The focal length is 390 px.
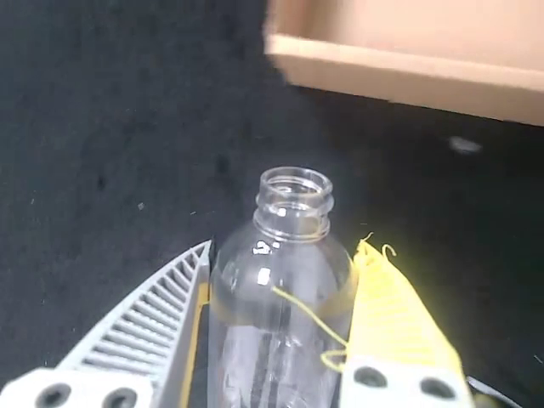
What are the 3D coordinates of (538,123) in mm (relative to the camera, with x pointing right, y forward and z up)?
(123, 173, 34)

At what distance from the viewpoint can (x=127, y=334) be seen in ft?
0.29

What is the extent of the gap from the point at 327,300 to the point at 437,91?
0.327 ft

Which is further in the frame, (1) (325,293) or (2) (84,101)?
(2) (84,101)

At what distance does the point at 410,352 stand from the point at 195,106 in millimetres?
175

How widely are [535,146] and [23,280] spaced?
0.975 ft

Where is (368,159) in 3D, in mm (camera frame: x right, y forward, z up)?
(54, 197, 20)

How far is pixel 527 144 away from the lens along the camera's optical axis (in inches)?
7.08

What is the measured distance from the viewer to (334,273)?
0.11 meters

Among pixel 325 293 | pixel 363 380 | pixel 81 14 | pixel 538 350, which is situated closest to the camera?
pixel 363 380

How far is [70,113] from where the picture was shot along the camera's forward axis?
0.24 m

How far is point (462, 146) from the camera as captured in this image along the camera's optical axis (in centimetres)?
18.7

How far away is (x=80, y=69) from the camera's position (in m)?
0.24

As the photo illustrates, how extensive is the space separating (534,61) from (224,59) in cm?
15.3

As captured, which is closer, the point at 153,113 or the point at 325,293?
the point at 325,293

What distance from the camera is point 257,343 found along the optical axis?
111 millimetres

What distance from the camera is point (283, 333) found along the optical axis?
0.11 meters

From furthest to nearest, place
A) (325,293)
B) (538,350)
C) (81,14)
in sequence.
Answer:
1. (81,14)
2. (538,350)
3. (325,293)

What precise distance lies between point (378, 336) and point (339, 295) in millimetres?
21

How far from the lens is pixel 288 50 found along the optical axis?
14.4cm

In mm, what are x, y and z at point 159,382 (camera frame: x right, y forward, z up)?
(-21, 79, -37)

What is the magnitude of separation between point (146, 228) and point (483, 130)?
0.605 ft
